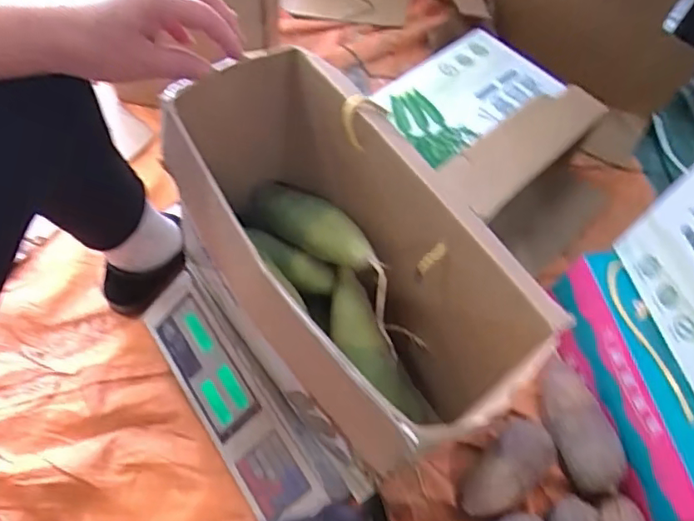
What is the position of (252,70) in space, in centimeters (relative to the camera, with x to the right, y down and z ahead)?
(-8.4, -17.0, 50.4)

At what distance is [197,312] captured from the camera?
71.1 cm

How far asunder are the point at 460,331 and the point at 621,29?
3.258 feet

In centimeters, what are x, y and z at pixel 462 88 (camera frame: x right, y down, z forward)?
(18.4, -27.5, 90.3)

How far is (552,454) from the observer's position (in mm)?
691

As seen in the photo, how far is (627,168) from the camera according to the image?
1.105 metres

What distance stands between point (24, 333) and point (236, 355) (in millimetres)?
299

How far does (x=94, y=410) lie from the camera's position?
68.6 centimetres

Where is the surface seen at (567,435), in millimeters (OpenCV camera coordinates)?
(275, 218, 701)

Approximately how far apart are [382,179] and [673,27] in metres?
1.010

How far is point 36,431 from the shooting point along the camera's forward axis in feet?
2.196

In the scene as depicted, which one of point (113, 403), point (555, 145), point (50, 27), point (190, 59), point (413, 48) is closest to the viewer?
point (50, 27)

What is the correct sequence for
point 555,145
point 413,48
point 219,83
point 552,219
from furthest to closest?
point 413,48
point 552,219
point 555,145
point 219,83

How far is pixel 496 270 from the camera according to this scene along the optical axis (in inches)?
17.75

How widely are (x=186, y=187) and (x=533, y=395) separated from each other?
0.543 metres

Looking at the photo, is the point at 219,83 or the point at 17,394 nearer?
the point at 219,83

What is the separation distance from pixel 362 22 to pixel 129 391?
0.850 m

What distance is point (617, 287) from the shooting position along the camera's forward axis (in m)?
0.747

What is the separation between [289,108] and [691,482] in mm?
599

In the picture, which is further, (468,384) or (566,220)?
(566,220)

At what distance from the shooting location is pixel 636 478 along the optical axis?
0.706 meters

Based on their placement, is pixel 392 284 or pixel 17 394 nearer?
pixel 392 284

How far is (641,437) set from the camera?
677 millimetres
